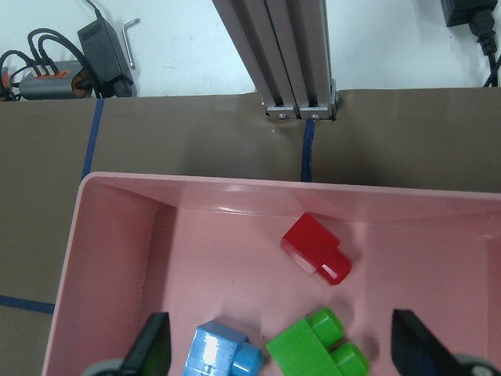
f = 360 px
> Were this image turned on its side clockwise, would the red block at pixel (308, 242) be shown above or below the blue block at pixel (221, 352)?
Below.
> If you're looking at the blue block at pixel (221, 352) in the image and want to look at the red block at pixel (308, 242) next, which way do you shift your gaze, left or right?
Right.
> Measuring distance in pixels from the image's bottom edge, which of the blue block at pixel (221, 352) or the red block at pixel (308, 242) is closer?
The blue block.
